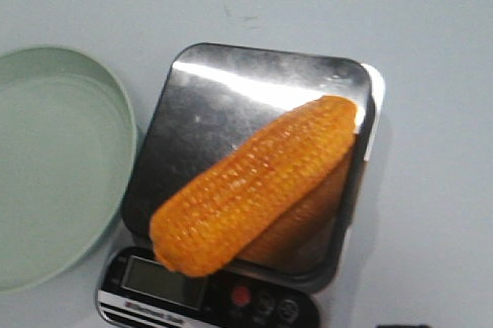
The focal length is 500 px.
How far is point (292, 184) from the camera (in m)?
0.261
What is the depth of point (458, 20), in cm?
34.3
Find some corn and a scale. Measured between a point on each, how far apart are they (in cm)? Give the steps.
Corn: pixel (227, 206), depth ≈ 25.8 cm
Scale: pixel (250, 315), depth ≈ 28.9 cm
Gap in the image plane ≈ 6.3 cm
Depth gap = 28.9 - 25.8 = 3.1 cm
Distance = sqrt(gap in the image plane^2 + depth gap^2) = sqrt(6.3^2 + 3.1^2) = 7.0 cm
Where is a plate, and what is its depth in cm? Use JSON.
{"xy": [23, 155], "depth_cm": 39.3}
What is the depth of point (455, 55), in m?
0.335
